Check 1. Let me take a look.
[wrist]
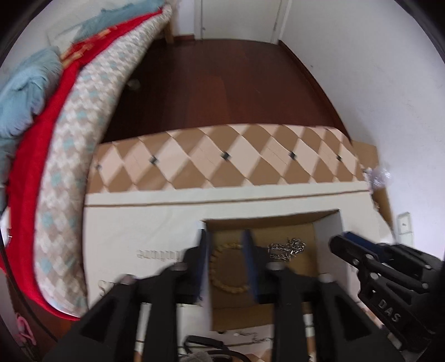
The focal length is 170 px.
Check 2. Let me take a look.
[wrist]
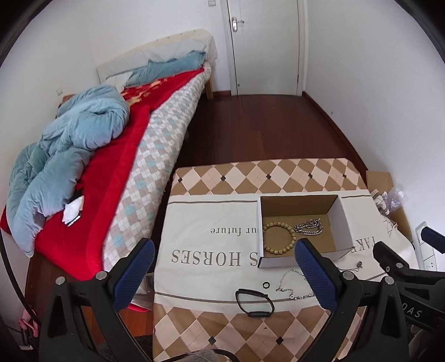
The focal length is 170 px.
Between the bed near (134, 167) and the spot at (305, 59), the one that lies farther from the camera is the spot at (305, 59).
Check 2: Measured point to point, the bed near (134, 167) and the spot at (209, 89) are 179.0 cm apart.
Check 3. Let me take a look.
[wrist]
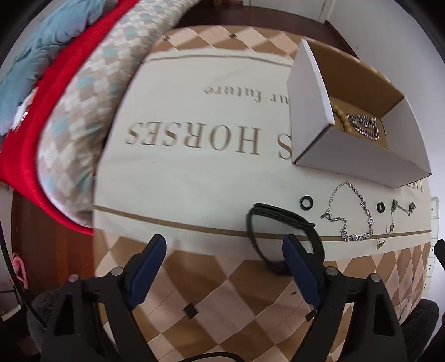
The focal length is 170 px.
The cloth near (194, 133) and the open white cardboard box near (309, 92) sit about 11.5 cm from each other.
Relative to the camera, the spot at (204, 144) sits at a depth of 16.1 cm.
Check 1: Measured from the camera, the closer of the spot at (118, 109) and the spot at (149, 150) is the spot at (149, 150).
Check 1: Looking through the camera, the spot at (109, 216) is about 23.1 cm away.
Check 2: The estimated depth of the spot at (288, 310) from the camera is 23.9 cm.
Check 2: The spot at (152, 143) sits 57.9 cm from the camera.
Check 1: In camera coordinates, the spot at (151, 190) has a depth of 25.1 cm.
